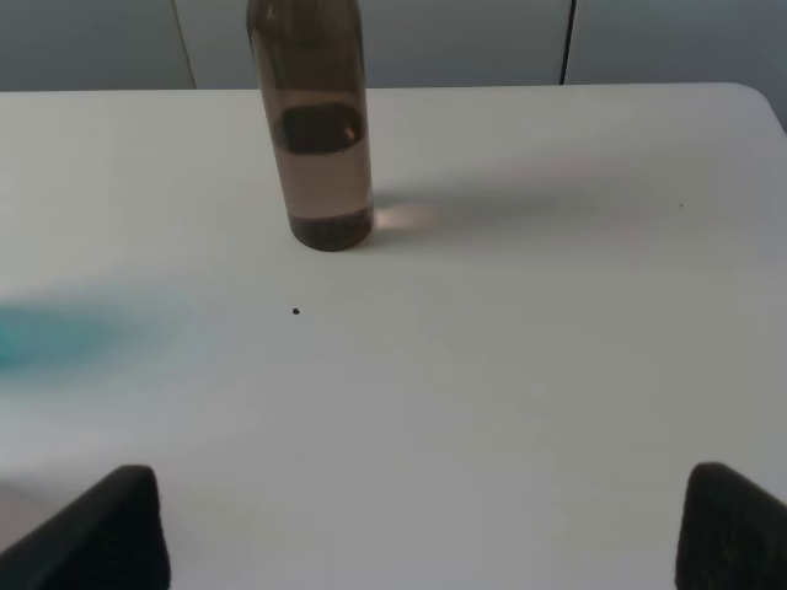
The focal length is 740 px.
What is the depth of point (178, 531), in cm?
38.6
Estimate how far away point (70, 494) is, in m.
0.404
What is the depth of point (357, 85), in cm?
44.1
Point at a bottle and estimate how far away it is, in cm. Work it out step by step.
Position in the image: (322, 137)
Endpoints: (268, 127), (366, 120)
Size in pixels = sqrt((366 - 268)**2 + (127 - 120)**2) = 98 px
Physical size ~ 6.1 cm
Distance from the camera = focal length * physical size / size in pixels = 740 * 6.1 / 98 = 46.1 cm
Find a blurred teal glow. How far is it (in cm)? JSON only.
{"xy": [74, 336], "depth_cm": 48.0}
